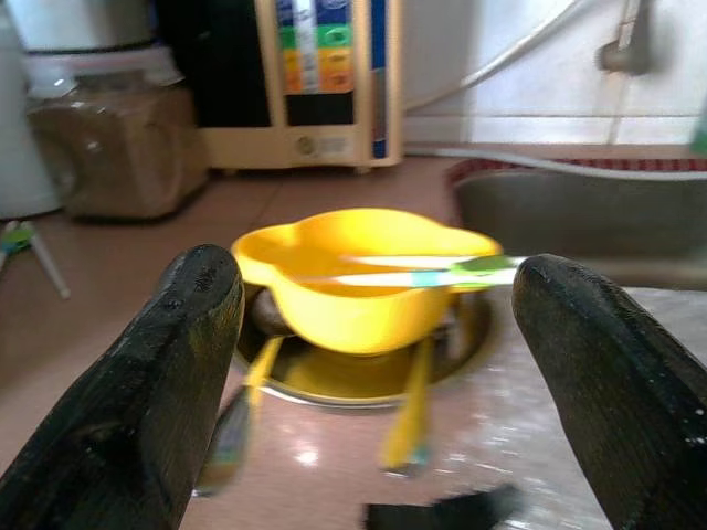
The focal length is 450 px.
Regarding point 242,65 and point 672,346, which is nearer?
point 672,346

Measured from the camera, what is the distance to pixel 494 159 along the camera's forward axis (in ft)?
1.801

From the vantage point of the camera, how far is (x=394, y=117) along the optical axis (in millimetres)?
453

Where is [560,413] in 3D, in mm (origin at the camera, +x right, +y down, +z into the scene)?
(40, 29, 86)

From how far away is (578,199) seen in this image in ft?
1.811

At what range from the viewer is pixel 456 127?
0.610 m

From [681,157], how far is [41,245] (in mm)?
713

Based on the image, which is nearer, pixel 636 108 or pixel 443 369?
pixel 443 369

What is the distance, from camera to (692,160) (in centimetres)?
54.6

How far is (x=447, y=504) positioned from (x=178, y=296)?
5.81 inches

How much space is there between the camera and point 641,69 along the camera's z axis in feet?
1.837

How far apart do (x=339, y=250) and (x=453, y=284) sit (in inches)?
4.28

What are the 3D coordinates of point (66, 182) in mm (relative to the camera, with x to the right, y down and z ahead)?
(-257, -72, 388)

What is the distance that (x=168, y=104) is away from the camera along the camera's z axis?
39.0 centimetres

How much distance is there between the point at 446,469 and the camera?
188 mm

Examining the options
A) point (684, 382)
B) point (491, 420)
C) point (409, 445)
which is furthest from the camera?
point (491, 420)

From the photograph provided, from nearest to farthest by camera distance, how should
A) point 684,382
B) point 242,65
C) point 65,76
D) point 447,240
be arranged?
point 684,382
point 447,240
point 65,76
point 242,65

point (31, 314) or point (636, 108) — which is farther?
point (636, 108)

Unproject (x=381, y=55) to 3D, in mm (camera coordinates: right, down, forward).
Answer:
(24, -200, 423)

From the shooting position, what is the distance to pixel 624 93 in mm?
576

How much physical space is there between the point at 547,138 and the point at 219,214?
455 mm

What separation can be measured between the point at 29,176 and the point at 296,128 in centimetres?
25.1

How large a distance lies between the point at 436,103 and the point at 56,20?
0.425m
